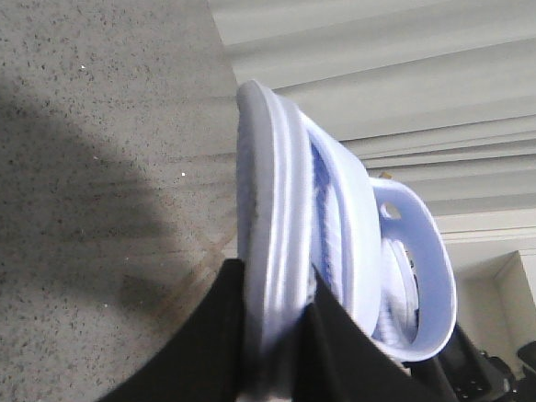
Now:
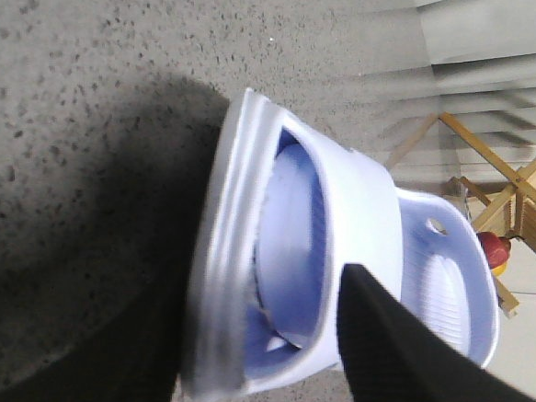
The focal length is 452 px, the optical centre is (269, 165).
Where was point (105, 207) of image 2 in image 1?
out of view
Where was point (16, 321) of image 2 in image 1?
out of view
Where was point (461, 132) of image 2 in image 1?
hidden
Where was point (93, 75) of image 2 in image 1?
out of view
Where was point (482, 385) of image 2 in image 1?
on the gripper
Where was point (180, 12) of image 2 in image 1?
out of view
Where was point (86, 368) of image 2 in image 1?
on the gripper
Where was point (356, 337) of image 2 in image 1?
on the gripper
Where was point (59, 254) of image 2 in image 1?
out of view
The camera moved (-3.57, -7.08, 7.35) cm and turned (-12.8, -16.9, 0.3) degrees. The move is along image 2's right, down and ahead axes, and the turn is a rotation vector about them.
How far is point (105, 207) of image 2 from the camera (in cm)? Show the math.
Same point in image 1: out of view, so can't triangulate
Estimated depth: about 13.5 cm
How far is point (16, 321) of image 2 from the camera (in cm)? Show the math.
Same point in image 1: out of view, so can't triangulate
Estimated depth: about 10.9 cm
